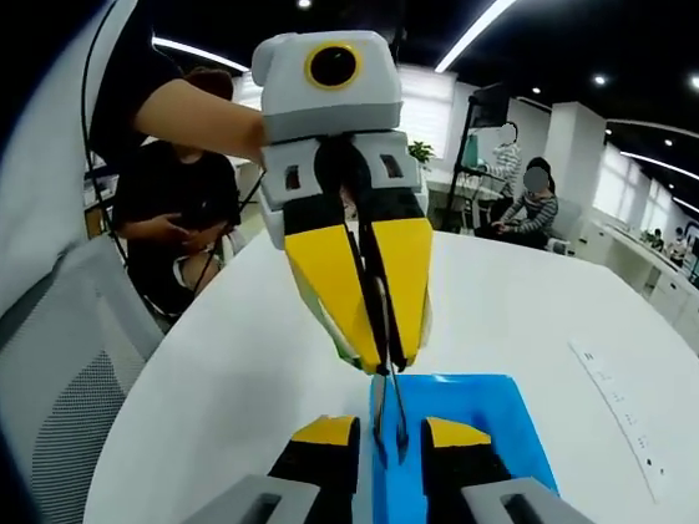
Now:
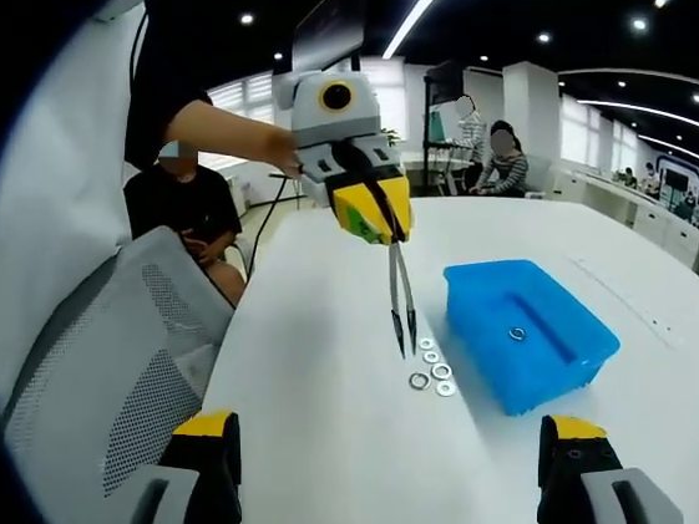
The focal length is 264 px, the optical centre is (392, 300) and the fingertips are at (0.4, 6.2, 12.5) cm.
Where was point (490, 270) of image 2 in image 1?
[460, 385]
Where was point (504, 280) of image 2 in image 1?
[472, 396]
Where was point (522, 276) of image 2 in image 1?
[494, 397]
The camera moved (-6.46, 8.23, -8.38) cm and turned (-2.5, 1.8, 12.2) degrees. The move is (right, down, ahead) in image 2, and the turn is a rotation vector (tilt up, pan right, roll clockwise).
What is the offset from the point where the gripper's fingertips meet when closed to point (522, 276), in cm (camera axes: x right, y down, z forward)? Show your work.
Match in image 1: (494, 397)
Lens distortion: too large to triangulate
Depth ~ 29.7 cm
Right of the camera ~ 16.1 cm
Down from the camera ~ -2.9 cm
Offset = (right, down, depth) - fingertips = (16.1, -2.9, 29.7) - (0.4, 6.2, 12.5) = (15.7, -9.1, 17.2) cm
Between the fingers? no
